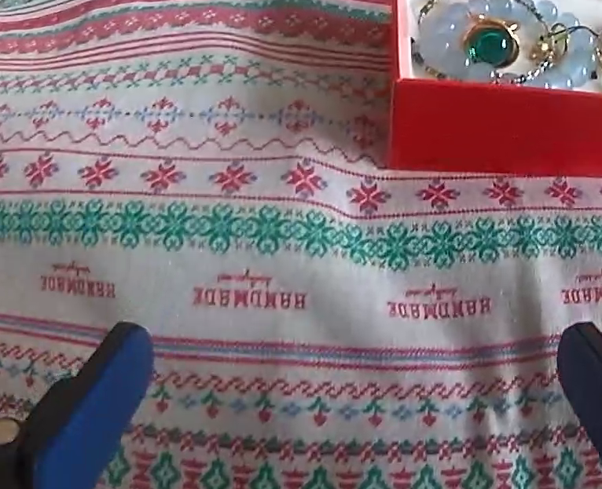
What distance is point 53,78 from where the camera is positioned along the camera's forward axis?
216 millimetres

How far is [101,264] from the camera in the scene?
0.568 ft

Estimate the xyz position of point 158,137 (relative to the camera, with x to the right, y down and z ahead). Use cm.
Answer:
(-6.1, -4.4, 19.5)

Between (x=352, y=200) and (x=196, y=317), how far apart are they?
0.076m

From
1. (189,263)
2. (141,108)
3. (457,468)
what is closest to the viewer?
(457,468)

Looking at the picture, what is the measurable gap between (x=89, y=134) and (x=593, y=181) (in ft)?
0.737

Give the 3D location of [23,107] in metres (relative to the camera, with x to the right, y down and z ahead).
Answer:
(-0.137, -0.062, 0.201)

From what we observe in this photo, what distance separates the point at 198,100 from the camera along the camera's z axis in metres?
0.198

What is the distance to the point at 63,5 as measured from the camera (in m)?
0.254

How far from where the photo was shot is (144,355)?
0.367ft

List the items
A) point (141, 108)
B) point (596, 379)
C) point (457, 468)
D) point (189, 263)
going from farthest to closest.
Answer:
point (141, 108), point (189, 263), point (457, 468), point (596, 379)

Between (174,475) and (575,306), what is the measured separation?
0.159 metres

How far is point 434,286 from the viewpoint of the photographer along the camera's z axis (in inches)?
6.97

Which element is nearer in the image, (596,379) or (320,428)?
(596,379)

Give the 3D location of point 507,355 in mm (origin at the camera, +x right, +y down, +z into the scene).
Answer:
(74, 42, 162)

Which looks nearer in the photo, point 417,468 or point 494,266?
point 417,468

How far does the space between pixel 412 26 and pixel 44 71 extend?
0.189 m

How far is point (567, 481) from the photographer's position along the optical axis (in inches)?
5.41

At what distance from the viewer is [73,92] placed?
0.206m

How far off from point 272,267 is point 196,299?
30 millimetres

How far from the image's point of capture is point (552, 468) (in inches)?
5.58

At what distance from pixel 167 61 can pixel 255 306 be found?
125mm
